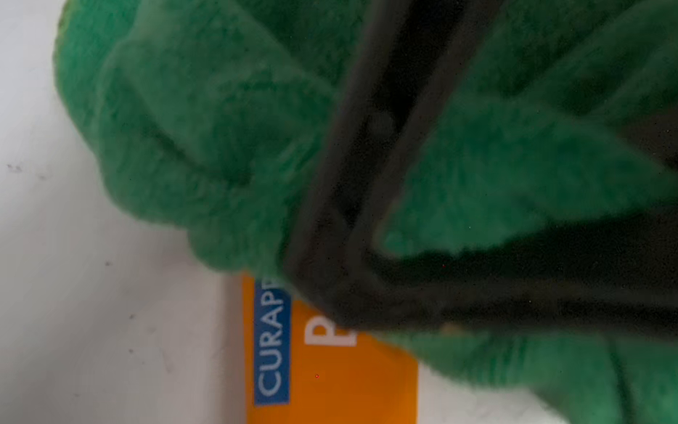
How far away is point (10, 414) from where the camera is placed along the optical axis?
100 millimetres

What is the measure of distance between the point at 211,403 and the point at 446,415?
0.050 metres

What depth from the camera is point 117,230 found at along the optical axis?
11.2cm

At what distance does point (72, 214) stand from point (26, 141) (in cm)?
2.2

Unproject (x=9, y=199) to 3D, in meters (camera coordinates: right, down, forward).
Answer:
(-0.079, -0.003, 0.115)

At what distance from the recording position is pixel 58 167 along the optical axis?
117mm

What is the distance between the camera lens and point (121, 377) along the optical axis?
0.102 metres

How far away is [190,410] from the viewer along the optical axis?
0.101 metres

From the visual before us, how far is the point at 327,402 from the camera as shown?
74 millimetres

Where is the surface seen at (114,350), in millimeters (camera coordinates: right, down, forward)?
(-50, 29, 104)

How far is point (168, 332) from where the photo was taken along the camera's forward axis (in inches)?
4.14

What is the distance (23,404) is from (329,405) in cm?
7.4

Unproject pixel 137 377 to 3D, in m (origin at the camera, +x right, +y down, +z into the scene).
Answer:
(-0.044, 0.034, 0.102)

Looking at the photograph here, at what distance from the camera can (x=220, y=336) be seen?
0.105 m
